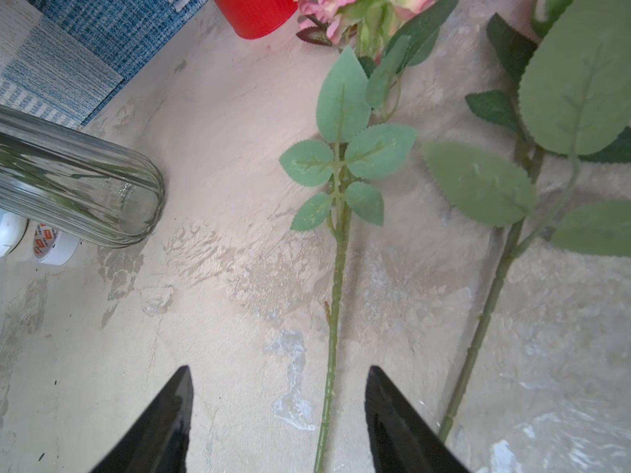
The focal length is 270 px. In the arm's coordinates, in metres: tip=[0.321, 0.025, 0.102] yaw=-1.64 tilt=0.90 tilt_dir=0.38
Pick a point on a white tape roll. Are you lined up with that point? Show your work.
White tape roll: pixel (52, 246)
Spot straight below the gripper: (357, 362)
Gap right in the picture ≈ -0.403 m
Gap up in the picture ≈ 0.114 m
Picture right, in the arm's axes = (cos(yaw), sin(yaw)) = (cos(-1.64), sin(-1.64)) = (-0.069, -0.998)
Picture up, in the arm's axes = (-sin(yaw), cos(yaw)) = (0.998, -0.069)
Move = gap right × picture right + gap up × picture up = -0.403 × (-0.069, -0.998) + 0.114 × (0.998, -0.069) = (0.142, 0.394) m
Goal = tip + move = (0.321, 0.025) + (0.142, 0.394) = (0.463, 0.419) m
Distance to move = √(0.142² + 0.394²) = 0.419 m
Lined up (within 0.02 m)? 0.419 ≥ 0.02, so no
